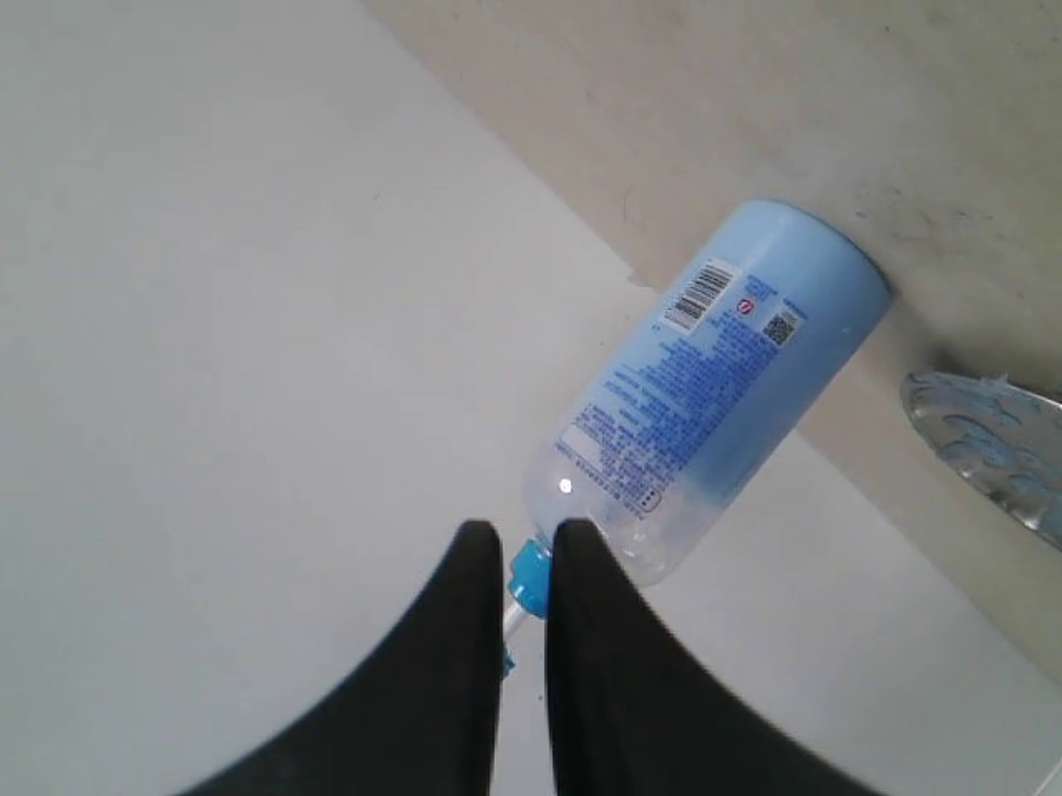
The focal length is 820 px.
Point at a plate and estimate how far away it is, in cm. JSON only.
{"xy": [994, 441], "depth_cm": 43.7}
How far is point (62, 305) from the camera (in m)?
0.558
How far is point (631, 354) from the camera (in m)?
0.378
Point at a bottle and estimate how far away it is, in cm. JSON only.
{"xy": [730, 375], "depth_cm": 35.7}
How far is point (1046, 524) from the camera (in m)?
0.463
